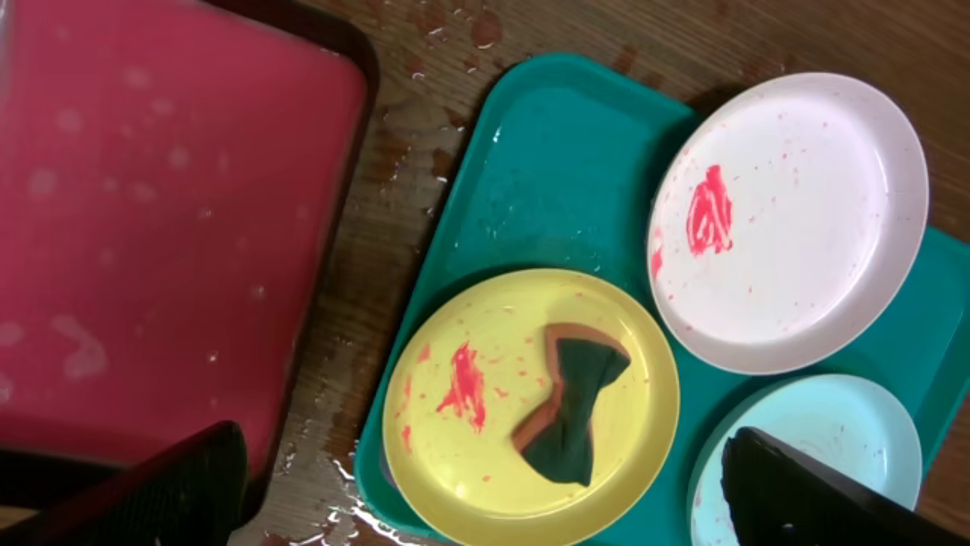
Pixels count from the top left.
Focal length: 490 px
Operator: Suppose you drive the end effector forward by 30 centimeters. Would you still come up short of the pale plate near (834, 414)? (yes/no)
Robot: no
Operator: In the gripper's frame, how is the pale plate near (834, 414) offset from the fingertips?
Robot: right: 25.6 centimeters / down: 17.9 centimeters / forward: 20.7 centimeters
